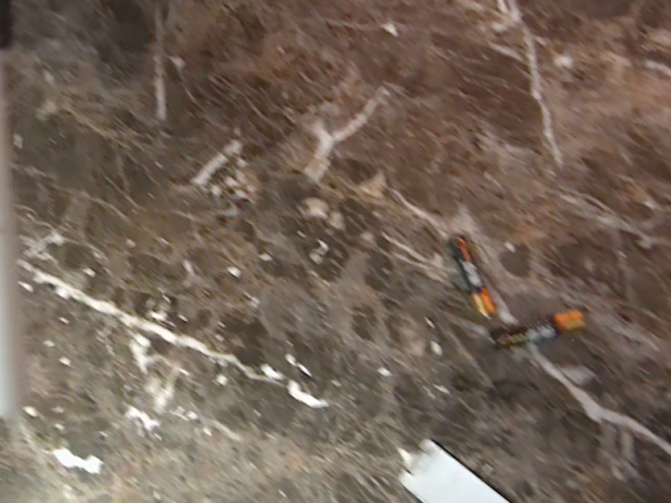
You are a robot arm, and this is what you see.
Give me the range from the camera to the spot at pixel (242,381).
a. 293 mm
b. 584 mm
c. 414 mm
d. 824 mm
a
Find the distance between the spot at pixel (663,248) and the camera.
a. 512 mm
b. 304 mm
b
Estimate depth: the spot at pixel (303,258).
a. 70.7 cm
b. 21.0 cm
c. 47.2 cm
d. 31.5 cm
d
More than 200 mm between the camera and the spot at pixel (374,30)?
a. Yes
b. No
a
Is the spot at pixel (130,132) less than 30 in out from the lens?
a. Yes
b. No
a
